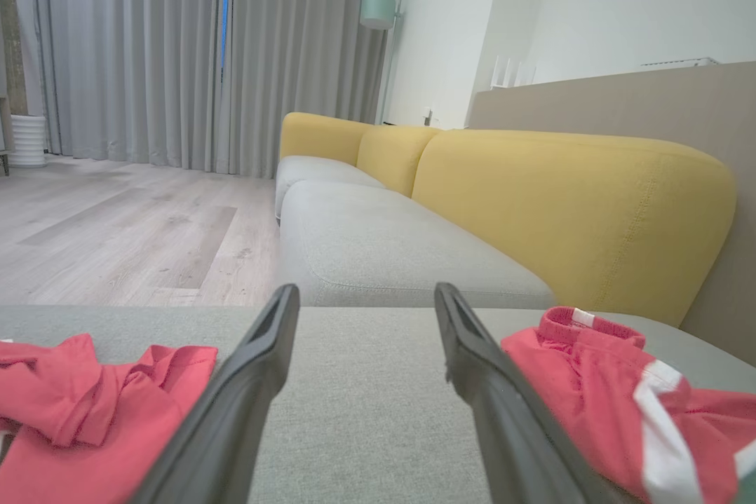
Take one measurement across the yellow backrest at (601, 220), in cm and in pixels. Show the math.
Real span ~ 110.5 cm
Opposite edges: (413, 185), (721, 243)
Apparent span = sqrt((721 - 413)**2 + (243 - 185)**2) = 313 px
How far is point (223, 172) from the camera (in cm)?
333.7
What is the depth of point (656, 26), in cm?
113.8
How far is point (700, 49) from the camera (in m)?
1.01
